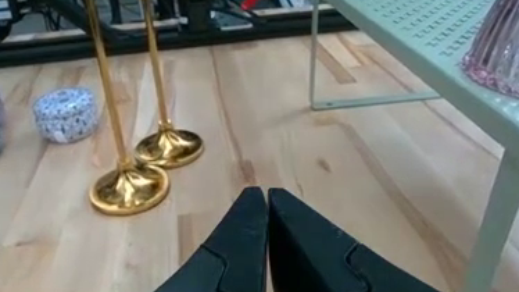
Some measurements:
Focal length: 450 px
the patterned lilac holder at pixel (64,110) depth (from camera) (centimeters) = 44
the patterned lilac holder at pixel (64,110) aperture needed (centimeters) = 6
